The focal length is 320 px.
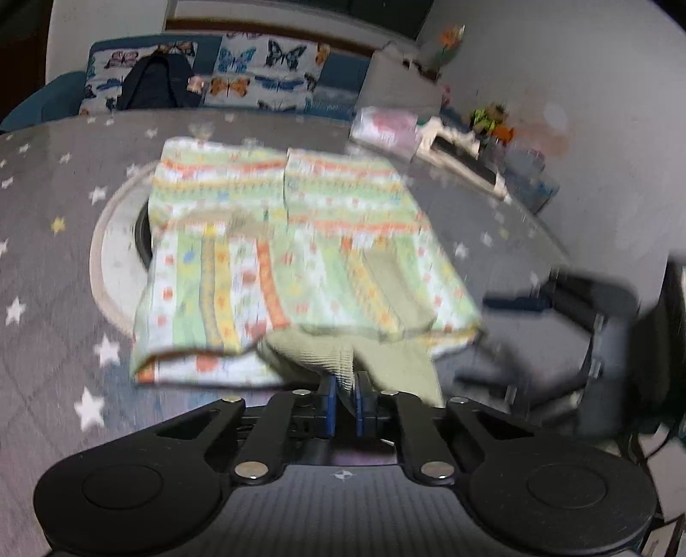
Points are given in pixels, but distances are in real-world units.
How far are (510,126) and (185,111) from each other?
1.925 metres

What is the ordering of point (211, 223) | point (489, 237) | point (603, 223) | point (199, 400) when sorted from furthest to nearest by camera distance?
point (603, 223) → point (489, 237) → point (211, 223) → point (199, 400)

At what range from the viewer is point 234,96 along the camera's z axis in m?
1.309

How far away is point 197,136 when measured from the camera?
377mm

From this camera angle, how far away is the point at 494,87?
159.8cm

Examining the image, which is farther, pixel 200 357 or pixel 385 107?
pixel 385 107

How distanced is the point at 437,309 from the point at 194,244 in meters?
0.223

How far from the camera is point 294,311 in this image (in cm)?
22.2

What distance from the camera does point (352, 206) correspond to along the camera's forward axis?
1.188ft

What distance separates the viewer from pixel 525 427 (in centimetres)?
7.2

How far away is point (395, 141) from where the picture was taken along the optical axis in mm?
505

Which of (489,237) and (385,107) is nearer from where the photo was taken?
(489,237)

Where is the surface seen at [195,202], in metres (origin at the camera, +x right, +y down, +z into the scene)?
(-0.149, -0.099, 0.284)

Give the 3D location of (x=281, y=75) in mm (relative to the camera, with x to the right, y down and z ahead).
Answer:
(-337, -1208, 1364)

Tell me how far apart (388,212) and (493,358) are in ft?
0.682

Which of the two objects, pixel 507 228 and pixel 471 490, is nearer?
pixel 471 490

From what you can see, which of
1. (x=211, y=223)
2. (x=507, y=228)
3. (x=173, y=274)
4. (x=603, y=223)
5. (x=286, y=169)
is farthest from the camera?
(x=603, y=223)

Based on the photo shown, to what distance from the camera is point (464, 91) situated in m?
1.829

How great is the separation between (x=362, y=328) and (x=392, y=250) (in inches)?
4.46

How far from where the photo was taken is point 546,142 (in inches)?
54.85

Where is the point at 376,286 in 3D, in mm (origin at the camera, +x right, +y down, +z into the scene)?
(29, -13, 278)

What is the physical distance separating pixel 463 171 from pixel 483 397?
50.8 centimetres

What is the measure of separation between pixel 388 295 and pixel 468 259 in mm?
156
